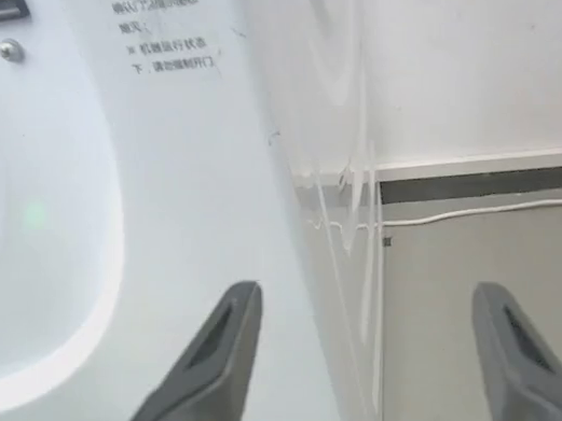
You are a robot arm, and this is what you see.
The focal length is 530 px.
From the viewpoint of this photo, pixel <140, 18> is 21.3 centimetres away.
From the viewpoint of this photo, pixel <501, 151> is 89.5 centimetres away.
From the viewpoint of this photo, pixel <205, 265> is 26.3 centimetres away.
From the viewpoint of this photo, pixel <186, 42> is 21.4 centimetres away.
